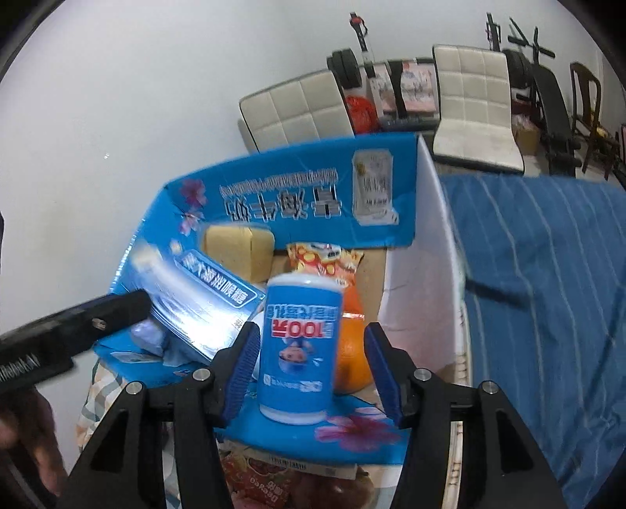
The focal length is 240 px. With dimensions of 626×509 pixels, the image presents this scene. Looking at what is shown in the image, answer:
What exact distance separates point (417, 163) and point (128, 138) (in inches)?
26.33

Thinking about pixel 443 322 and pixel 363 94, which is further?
pixel 363 94

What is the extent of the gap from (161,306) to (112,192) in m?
0.50

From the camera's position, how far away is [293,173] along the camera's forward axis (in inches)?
9.45

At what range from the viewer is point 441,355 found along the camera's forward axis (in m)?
0.11

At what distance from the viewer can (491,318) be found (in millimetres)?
183

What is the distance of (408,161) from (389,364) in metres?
0.19

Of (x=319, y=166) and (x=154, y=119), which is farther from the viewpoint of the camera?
(x=154, y=119)

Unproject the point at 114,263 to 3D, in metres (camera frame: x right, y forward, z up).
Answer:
(-0.507, 0.463, -0.005)

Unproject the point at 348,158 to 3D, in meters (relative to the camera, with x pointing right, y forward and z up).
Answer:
(0.037, 0.217, 0.101)

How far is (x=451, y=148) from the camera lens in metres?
0.76

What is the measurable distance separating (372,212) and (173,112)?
0.70 meters

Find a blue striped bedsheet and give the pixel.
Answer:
(547, 274)

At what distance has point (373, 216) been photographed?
0.804 ft

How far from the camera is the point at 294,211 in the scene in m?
0.27

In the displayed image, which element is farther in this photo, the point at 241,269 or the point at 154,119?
the point at 154,119

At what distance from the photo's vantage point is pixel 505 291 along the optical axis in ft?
0.60

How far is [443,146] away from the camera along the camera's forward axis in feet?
2.54
